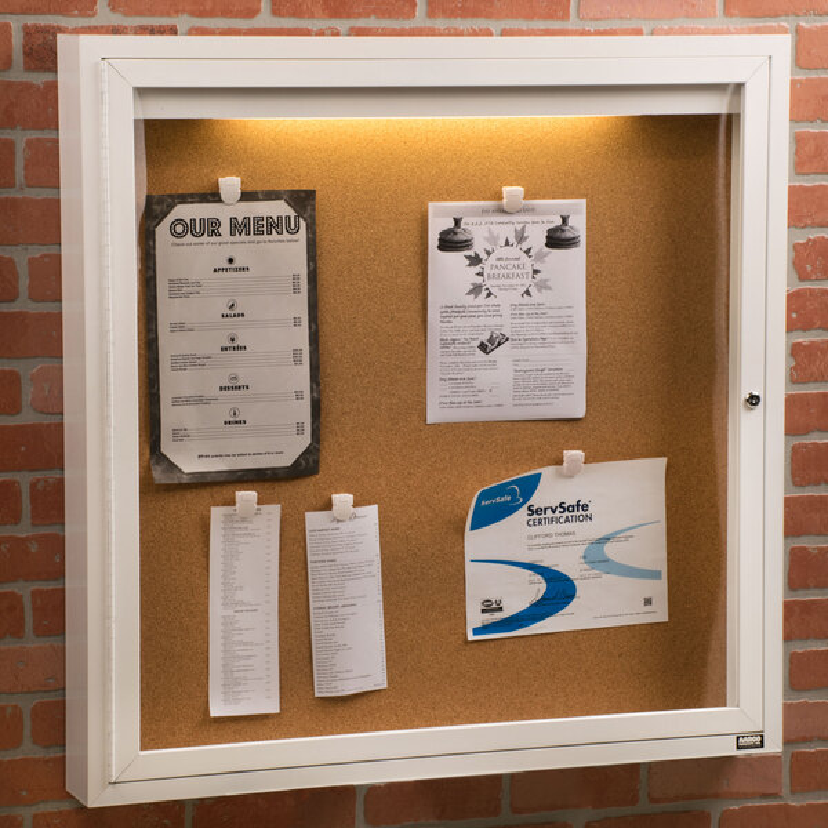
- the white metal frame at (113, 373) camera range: 5.6 feet.
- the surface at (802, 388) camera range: 6.3 feet.
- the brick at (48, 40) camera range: 5.8 feet.
